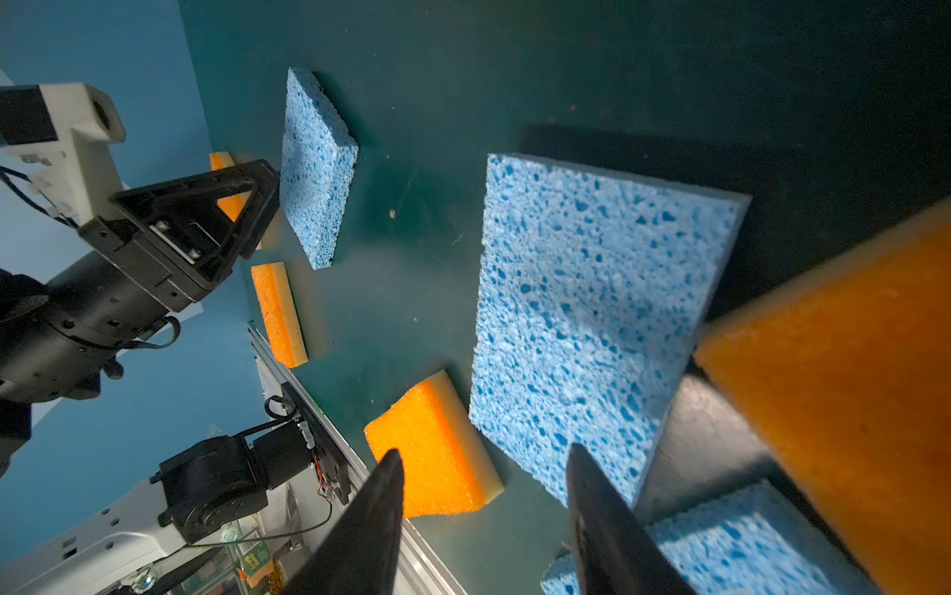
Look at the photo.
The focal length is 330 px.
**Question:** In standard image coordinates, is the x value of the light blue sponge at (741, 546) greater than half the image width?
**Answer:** yes

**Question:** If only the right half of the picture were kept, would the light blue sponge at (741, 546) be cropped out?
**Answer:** no

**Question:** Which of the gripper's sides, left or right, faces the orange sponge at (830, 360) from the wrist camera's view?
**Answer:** right

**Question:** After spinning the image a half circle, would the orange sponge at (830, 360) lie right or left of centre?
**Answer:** left

